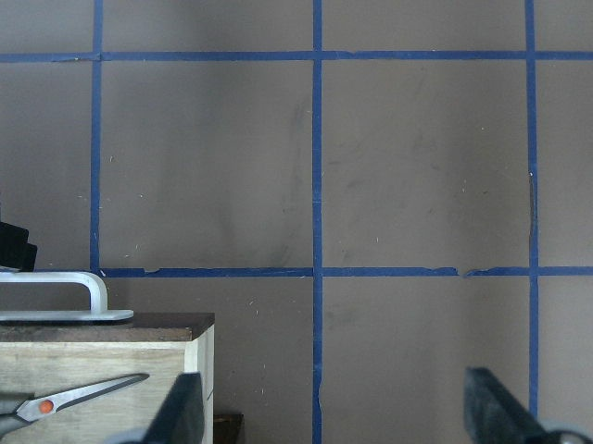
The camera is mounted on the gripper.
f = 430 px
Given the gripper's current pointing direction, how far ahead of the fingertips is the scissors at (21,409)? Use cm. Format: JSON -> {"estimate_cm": 11.1}
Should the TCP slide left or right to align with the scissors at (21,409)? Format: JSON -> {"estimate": "left"}
